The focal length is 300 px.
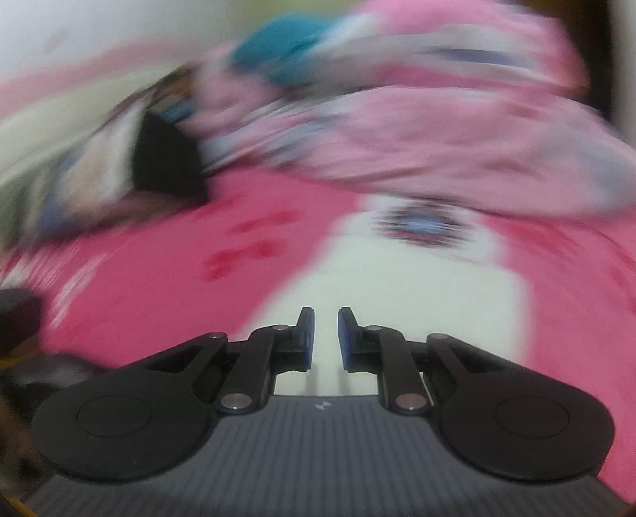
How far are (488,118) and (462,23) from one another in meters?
0.31

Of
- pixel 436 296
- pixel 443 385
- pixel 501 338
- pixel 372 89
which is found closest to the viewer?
pixel 443 385

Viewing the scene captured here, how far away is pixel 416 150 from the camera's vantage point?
19.86 inches

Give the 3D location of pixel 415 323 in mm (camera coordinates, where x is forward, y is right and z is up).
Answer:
(205, 66, -55)

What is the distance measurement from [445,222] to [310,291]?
0.26 m

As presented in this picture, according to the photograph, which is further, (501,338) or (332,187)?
(332,187)

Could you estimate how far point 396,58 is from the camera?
60.8 centimetres

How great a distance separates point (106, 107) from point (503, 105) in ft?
4.42

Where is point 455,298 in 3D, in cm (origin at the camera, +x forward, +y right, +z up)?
(22.1, 10.5, -4.1)

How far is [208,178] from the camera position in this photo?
0.60 meters

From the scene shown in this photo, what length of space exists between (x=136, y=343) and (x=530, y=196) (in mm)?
585

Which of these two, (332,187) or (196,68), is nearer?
(332,187)

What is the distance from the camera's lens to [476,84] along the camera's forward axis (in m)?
0.55

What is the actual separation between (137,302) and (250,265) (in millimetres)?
163

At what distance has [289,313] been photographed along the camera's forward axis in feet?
0.75

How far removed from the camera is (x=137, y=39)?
0.93m

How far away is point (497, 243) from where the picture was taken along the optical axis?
359 millimetres

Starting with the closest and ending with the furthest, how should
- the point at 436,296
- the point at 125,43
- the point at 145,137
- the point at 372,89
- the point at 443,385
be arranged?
the point at 443,385 → the point at 436,296 → the point at 145,137 → the point at 372,89 → the point at 125,43

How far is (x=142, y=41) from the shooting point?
3.132 feet

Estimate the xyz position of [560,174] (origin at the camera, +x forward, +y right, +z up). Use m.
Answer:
(0.380, 0.403, 0.126)

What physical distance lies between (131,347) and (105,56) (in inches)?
51.87

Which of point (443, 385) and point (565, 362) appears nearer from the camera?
point (443, 385)

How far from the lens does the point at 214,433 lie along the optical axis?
0.04m
